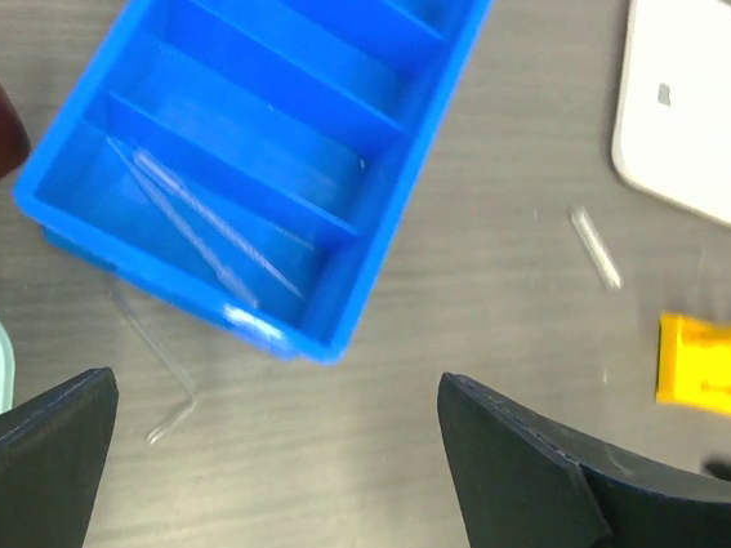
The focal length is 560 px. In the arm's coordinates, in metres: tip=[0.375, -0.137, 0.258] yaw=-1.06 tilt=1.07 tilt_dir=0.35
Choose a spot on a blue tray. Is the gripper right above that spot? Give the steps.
Blue tray: at (279, 97)
Spot straight below the gripper: (177, 396)
Gap right in the image ≈ 0.062 m
Gap up in the image ≈ 0.214 m
Image right, in the arm's axes = (cos(yaw), sin(yaw)) = (cos(-1.06), sin(-1.06)) = (0.489, -0.872)
Image up, in the arm's axes = (-sin(yaw), cos(yaw)) = (0.872, 0.489)
Move = gap right × image right + gap up × image up = 0.062 × (0.489, -0.872) + 0.214 × (0.872, 0.489) = (0.217, 0.051) m
Goal = tip + move = (0.375, -0.137) + (0.217, 0.051) = (0.592, -0.086) m
Distance to move = √(0.217² + 0.051²) = 0.223 m
Lined up (within 0.02 m)? 0.223 ≥ 0.02, so no
